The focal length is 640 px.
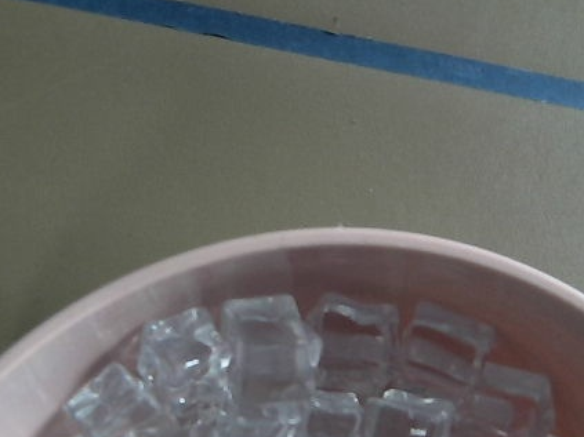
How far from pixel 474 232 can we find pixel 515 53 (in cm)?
6.8

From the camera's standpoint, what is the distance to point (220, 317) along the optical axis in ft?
0.562

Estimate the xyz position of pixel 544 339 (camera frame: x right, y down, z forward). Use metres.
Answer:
(0.063, 0.030, 0.156)

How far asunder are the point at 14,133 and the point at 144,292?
4.81 inches

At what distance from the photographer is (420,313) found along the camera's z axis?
176 mm

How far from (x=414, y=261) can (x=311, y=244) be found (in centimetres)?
2.5

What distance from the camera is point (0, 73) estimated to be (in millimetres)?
229

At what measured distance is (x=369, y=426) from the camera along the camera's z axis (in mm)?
171

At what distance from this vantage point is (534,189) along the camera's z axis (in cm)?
23.2

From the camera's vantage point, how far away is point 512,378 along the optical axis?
17.5 cm

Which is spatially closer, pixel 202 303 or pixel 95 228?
pixel 202 303

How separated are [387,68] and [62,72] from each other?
11.4 centimetres

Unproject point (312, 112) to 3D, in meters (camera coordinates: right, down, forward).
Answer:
(0.008, -0.038, 0.231)

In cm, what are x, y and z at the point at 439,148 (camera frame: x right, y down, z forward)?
(5.4, -2.6, 23.2)

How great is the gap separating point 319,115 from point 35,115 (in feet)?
0.325

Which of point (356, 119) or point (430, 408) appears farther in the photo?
point (356, 119)

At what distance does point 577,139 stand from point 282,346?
14.0 centimetres

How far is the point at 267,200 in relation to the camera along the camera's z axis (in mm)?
229

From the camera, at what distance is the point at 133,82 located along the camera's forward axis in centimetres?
23.0

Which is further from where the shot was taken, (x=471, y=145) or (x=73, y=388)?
(x=471, y=145)

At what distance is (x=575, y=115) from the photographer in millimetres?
234
